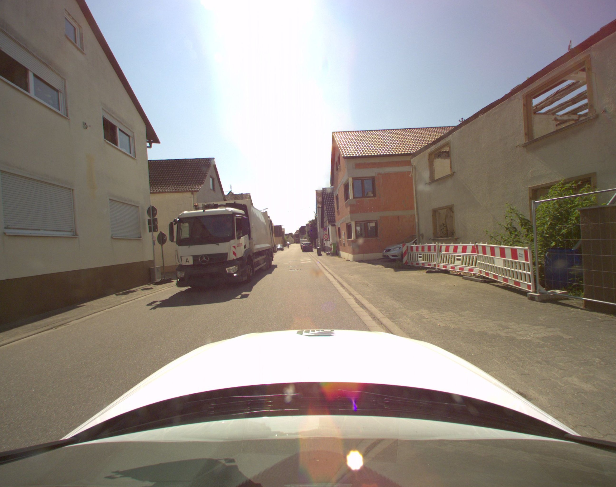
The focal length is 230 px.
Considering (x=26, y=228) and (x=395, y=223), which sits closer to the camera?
(x=26, y=228)

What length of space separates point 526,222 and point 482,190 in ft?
7.04

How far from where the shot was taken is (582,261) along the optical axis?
157 inches

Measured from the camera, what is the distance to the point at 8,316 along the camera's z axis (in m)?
5.42

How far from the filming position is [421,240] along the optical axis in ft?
37.7

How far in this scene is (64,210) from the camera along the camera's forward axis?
23.3 feet

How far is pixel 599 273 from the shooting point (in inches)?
149

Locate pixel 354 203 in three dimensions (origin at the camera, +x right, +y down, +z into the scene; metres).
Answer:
(2.87, -2.62, 15.80)

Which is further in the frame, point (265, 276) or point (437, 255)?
point (265, 276)

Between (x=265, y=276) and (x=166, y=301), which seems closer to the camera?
(x=166, y=301)

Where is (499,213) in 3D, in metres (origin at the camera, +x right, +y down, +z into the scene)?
(5.95, -0.91, 7.34)

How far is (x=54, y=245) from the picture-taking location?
663 cm

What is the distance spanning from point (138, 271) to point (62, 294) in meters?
3.82

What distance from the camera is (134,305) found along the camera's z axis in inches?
269

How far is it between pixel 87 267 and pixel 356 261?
12.9 m

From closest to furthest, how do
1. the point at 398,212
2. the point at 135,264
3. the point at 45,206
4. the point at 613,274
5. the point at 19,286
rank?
the point at 613,274, the point at 19,286, the point at 45,206, the point at 135,264, the point at 398,212

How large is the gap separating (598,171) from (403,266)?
21.9 ft

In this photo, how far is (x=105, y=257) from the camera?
28.1ft

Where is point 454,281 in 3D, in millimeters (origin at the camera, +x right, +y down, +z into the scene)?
(4364, 1202, 7075)

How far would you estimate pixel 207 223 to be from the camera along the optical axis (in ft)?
33.9

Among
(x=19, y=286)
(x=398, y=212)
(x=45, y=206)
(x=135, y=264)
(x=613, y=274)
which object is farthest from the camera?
(x=398, y=212)

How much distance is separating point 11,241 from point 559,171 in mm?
13507

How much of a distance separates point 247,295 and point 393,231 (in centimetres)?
1184
